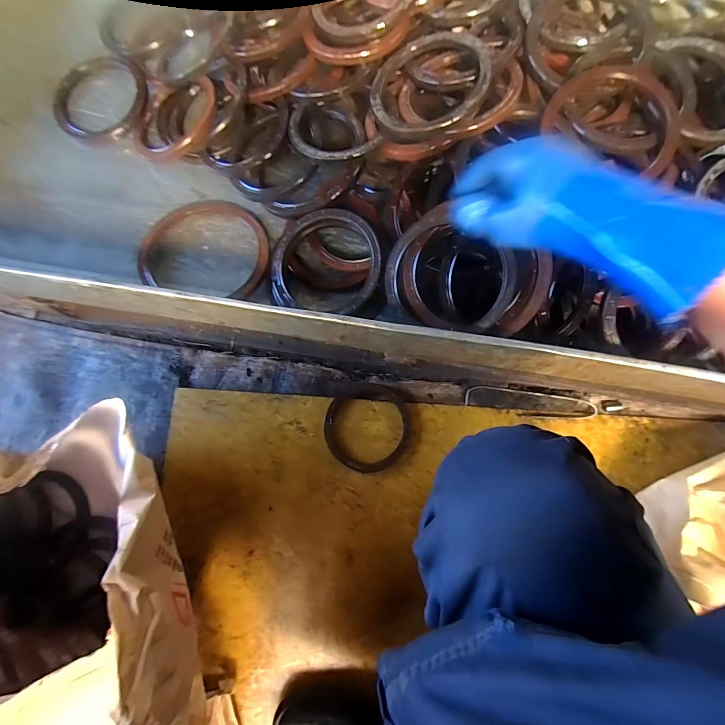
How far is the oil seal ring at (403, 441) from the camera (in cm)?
62.1
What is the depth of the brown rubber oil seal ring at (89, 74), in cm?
59.4
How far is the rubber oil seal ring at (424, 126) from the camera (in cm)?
48.6
